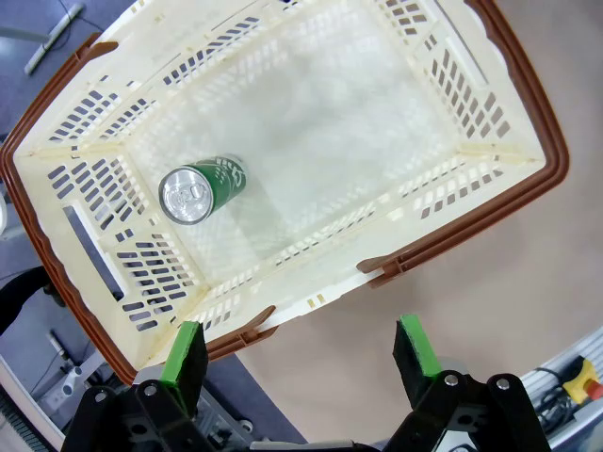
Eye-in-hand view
<question>Would you say the surface at <407, 403> sits under 0.84 metres away from the camera? Return a boolean.</question>
<answer>true</answer>
<question>depth of the basket seen at <513, 151>
I need it in meters. Use a full sentence.</question>
<answer>The basket seen at <513, 151> is at a depth of 0.218 metres.</answer>
<question>Tell me if the surface at <353, 386> is nearer to the camera than 1 metre. Return a boolean.</question>
<answer>true</answer>
